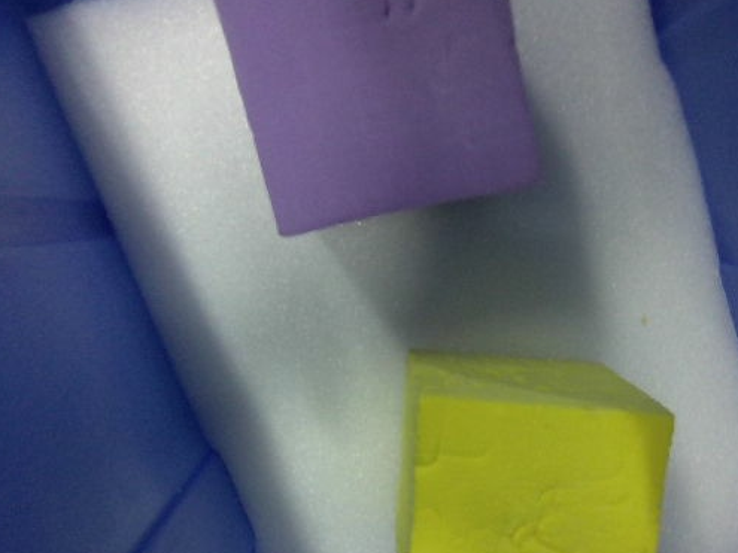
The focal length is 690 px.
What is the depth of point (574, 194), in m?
0.205
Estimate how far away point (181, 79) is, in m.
0.194
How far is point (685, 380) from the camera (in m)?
0.215
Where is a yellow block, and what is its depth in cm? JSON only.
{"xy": [531, 500], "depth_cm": 15.9}
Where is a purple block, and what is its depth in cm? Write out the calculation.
Position in the image: (376, 91)
Endpoints: (247, 108), (515, 52)
Apparent size = √((515 − 247)² + (108 − 52)²) = 274 px
Real size ≈ 5.6 cm
Distance from the camera = focal length × real size / apparent size = 690 × 5.6 / 274 = 14.1 cm
